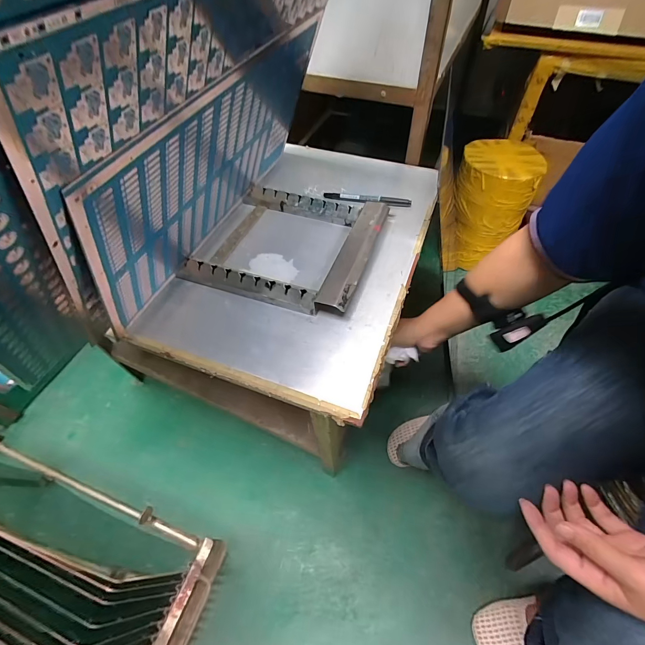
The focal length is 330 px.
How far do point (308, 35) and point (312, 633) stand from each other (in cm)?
91.3

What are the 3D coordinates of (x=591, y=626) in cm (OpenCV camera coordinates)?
(22.9, 25.7, 26.7)

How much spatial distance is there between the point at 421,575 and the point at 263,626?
303 millimetres

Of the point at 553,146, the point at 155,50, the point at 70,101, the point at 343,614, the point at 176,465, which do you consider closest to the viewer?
the point at 70,101

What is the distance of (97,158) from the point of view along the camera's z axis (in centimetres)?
18.5

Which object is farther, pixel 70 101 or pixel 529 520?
pixel 529 520

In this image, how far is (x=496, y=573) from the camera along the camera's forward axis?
0.614 m

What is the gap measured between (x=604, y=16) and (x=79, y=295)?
45.74 inches

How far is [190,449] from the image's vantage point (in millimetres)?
781

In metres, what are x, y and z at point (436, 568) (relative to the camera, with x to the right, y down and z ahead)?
(0.228, 0.481, 0.640)

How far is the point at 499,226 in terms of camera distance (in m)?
0.930

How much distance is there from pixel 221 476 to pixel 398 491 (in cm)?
38.8

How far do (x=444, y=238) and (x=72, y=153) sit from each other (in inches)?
39.88

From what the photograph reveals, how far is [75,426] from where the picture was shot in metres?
0.859

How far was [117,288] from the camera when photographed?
29.4cm

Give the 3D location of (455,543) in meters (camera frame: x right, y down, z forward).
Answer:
(0.271, 0.443, 0.652)

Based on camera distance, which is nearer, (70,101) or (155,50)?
(70,101)

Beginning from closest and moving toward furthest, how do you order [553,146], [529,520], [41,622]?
[529,520], [41,622], [553,146]

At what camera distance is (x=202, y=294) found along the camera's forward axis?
421 mm

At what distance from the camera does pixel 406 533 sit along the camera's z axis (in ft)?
2.213

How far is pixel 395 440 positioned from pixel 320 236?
1.647 feet

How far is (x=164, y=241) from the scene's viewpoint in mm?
333

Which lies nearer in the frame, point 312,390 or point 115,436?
point 312,390
